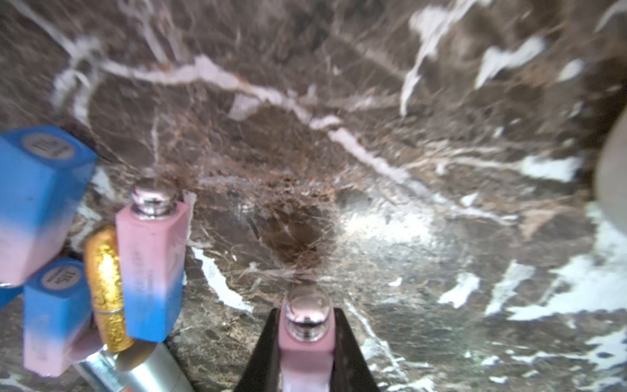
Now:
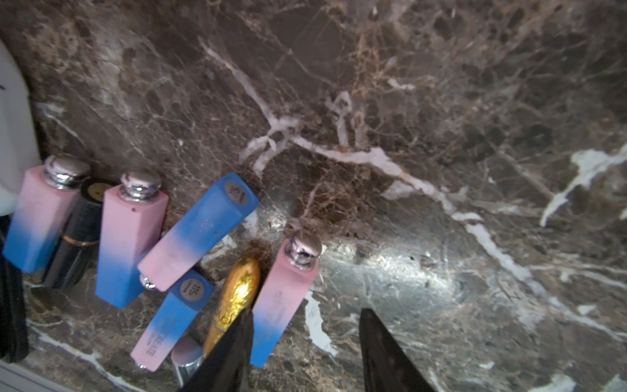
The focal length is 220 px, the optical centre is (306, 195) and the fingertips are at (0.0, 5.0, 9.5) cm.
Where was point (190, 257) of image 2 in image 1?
[21, 239]
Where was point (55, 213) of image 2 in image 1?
out of view
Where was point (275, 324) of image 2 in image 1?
[150, 290]
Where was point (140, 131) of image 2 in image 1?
out of view
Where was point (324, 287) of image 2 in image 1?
[212, 241]
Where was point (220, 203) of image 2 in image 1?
[21, 161]
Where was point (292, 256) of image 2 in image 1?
[140, 210]
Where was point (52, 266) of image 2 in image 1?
out of view
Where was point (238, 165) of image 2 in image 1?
[56, 116]
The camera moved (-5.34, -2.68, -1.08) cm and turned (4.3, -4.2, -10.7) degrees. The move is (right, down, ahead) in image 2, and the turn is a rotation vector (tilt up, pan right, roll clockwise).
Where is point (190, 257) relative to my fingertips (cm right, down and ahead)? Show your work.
In image 1: (21, 239)
Lens distortion: small
With the camera's turn undone = (21, 239) rotated by (-4.3, 4.2, 10.7) degrees = (54, 203)
Parallax in x = 54 - 190 = -136 px
Pixels from centre = 54 - 306 = -252 px
Depth = (focal length * move right - pixels from centre * move ahead) / parallax = (220 * (-5.34) - (-252) * (-1.08)) / (-136) = (-1174.8 - 272.16) / (-136) = -1446.96 / (-136) = 10.6 cm
Right of the camera ≈ -5.6 cm
Down from the camera ≈ 2.8 cm
Offset = (right, down, depth) - fingertips = (-5.6, 2.8, 10.6) - (0.0, 5.0, 9.5) = (-5.6, -2.2, 1.1) cm
Between the fingers? no
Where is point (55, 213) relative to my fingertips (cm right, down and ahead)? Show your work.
In image 1: out of view, so can't triangulate
Estimated depth ≈ 11.3 cm
Right of the camera = (x - centre x) * depth / focal length = (55 - 306) * 11.3 / 220 = -12.9 cm
Down from the camera = (y - centre y) * depth / focal length = (213 - 195) * 11.3 / 220 = 0.9 cm
Offset = (right, down, depth) - fingertips = (-12.9, 0.9, 11.3) - (0.0, 5.0, 9.5) = (-12.9, -4.1, 1.8) cm
Between the fingers? no
